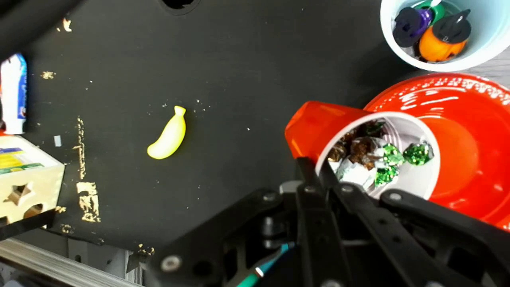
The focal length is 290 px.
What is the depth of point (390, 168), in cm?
19.2
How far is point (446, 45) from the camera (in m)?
0.268
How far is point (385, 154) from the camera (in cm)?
19.0
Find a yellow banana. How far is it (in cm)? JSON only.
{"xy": [169, 137], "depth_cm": 43.7}
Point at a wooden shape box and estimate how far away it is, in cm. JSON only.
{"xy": [32, 179], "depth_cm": 51.6}
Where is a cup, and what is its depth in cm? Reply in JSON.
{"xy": [315, 123], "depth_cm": 19.3}
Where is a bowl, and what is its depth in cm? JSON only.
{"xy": [491, 147], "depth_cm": 30.7}
